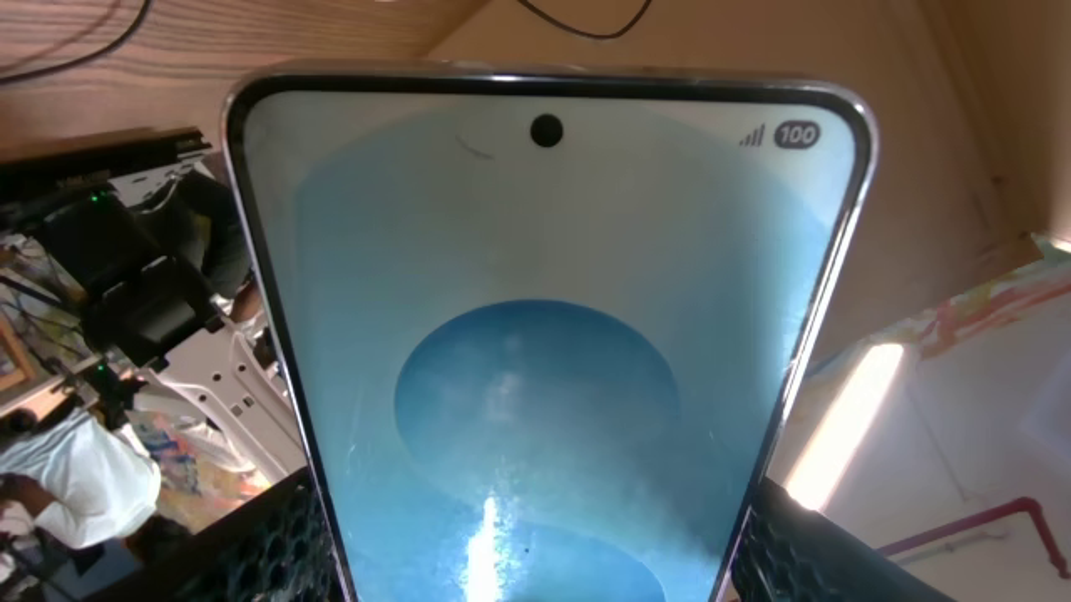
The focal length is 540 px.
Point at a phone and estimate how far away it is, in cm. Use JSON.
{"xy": [548, 241], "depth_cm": 6.7}
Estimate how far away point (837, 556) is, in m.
0.065
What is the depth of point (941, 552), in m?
2.256
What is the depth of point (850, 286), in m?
0.849
